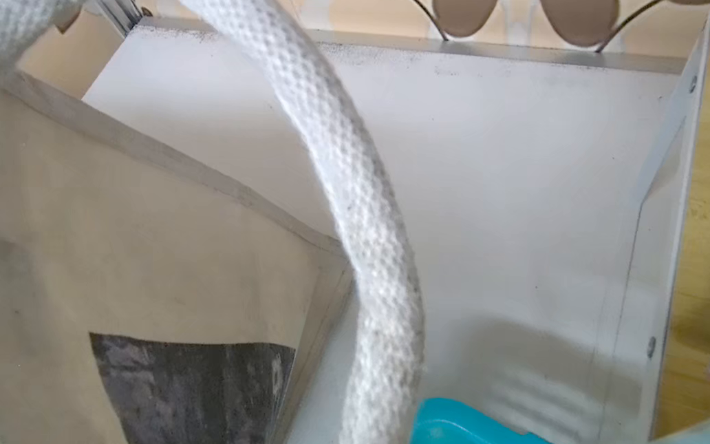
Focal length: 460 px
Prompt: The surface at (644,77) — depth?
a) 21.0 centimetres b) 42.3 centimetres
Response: b) 42.3 centimetres

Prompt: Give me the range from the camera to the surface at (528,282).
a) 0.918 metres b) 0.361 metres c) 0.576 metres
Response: b) 0.361 metres

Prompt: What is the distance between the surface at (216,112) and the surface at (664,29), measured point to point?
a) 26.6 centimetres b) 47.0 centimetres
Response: b) 47.0 centimetres

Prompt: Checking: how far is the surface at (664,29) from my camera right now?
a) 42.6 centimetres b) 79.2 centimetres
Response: a) 42.6 centimetres

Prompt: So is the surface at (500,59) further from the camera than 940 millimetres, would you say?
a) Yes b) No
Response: b) No

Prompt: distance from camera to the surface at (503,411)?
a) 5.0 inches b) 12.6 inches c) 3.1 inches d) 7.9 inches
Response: b) 12.6 inches

